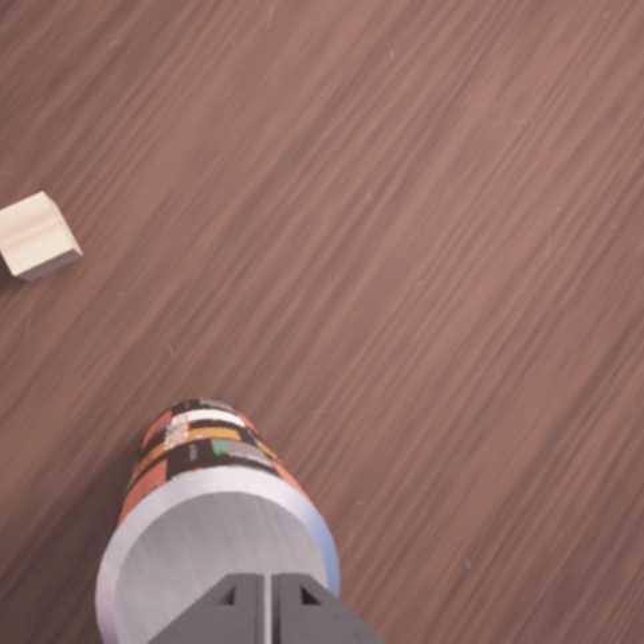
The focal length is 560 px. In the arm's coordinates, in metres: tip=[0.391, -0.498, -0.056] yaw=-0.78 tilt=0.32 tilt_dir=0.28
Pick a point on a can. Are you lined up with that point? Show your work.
Can: pixel (204, 522)
Where the gripper would land: (250, 547)
Offset right in the image ≈ -0.010 m
Offset up in the image ≈ 0.006 m
Image right, in the arm's axes = (cos(yaw), sin(yaw)) = (cos(-0.78), sin(-0.78)) = (0.711, -0.703)
Image up, in the arm's axes = (-sin(yaw), cos(yaw)) = (0.703, 0.711)
Move = offset right × image right + offset up × image up = -0.010 × (0.711, -0.703) + 0.006 × (0.703, 0.711) = (-0.003, 0.011) m
Target = tip + move = (0.391, -0.498) + (-0.003, 0.011) = (0.388, -0.487) m
Distance to move = √((-0.003)² + 0.011²) = 0.011 m
Lined up (within 0.02 m)? 0.011 < 0.02, so yes
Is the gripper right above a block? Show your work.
Block: pixel (32, 236)
Where the gripper would land: (250, 547)
Offset right in the image ≈ -0.072 m
Offset up in the image ≈ 0.082 m
Image right, in the arm's axes = (cos(yaw), sin(yaw)) = (cos(-0.78), sin(-0.78)) = (0.711, -0.703)
Image up, in the arm's axes = (-sin(yaw), cos(yaw)) = (0.703, 0.711)
Move = offset right × image right + offset up × image up = -0.072 × (0.711, -0.703) + 0.082 × (0.703, 0.711) = (0.006, 0.109) m
Target = tip + move = (0.391, -0.498) + (0.006, 0.109) = (0.397, -0.389) m
Distance to move = √(0.006² + 0.109²) = 0.109 m
Lined up (within 0.02 m)? 0.109 ≥ 0.02, so no
